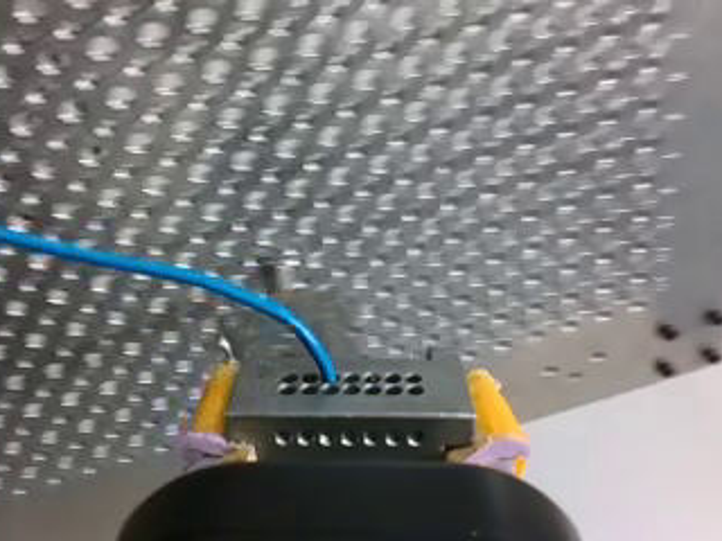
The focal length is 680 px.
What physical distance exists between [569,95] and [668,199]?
0.283 feet

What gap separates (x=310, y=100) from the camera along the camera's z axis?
289 millimetres

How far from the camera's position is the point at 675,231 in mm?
367

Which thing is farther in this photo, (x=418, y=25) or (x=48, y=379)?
(x=48, y=379)

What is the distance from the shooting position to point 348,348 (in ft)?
1.18

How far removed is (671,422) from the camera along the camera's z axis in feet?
1.56

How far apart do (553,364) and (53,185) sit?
0.28 m

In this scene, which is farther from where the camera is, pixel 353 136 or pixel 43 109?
pixel 353 136

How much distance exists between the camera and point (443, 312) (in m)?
0.36

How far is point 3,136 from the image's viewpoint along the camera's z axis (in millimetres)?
270

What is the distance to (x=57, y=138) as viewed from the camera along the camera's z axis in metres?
0.28

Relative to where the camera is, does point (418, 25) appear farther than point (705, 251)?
No

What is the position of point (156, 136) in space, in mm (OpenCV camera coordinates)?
(-85, -56, 283)

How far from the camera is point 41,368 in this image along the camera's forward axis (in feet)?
1.07

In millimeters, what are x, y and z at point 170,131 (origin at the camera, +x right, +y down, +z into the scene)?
(-79, -58, 283)

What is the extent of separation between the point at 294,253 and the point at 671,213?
0.20 meters

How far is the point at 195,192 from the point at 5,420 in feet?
0.52
